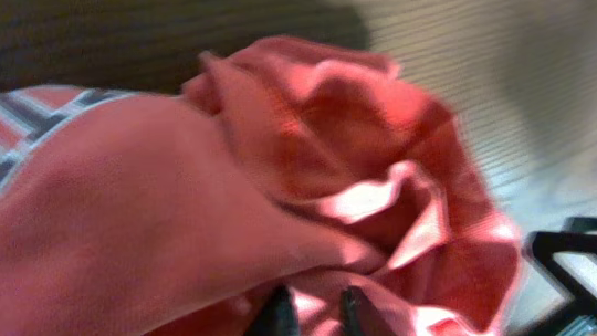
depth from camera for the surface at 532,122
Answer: 25 cm
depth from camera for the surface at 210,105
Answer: 10 cm
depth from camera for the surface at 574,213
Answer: 34 cm
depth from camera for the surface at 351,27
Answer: 16 cm
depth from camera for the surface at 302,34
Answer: 16 cm
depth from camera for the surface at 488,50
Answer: 21 cm
